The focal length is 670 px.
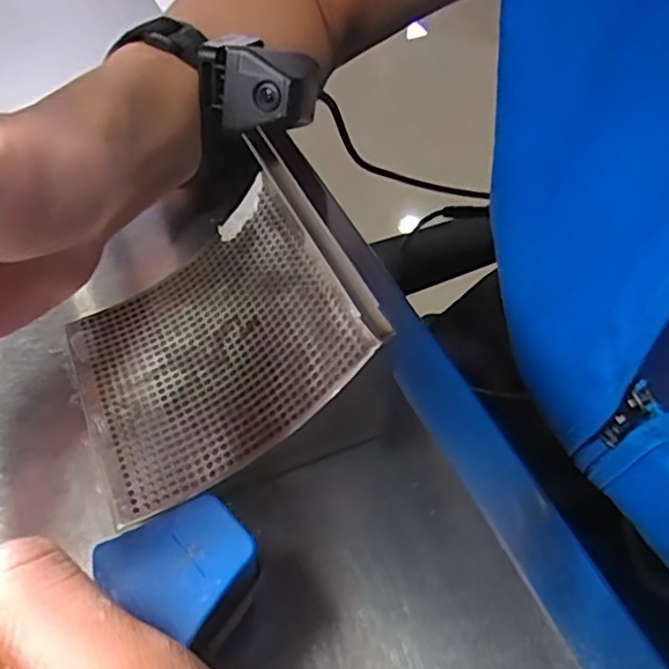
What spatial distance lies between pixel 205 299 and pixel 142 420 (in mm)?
54

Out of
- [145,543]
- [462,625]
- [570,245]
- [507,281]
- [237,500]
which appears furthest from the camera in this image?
[507,281]

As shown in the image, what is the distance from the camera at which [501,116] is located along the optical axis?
1.009 ft

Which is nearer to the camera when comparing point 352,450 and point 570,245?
point 352,450

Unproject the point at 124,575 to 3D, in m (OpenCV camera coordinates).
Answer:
(-0.055, 0.063, 0.176)

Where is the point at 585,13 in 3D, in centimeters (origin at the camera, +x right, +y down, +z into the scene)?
(9.5, -12.2, 25.6)

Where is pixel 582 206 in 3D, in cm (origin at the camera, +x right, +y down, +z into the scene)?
(10.2, -5.3, 27.7)

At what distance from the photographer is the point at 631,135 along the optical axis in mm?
252

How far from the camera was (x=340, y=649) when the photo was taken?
20.6cm

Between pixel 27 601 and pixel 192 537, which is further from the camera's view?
pixel 192 537

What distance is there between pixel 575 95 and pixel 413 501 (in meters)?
0.173

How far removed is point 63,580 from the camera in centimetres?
13.7

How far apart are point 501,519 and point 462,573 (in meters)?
0.067

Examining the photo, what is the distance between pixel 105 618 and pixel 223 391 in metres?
0.115

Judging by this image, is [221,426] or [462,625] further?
[221,426]

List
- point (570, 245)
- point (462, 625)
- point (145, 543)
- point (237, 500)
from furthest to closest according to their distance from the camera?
point (570, 245), point (237, 500), point (462, 625), point (145, 543)

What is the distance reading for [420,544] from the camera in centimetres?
22.8

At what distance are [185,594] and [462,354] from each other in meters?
0.364

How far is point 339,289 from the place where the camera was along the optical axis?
0.736ft

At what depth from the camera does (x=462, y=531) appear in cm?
23.1

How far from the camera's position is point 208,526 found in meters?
0.186

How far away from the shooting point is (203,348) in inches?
10.14

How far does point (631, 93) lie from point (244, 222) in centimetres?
15.4
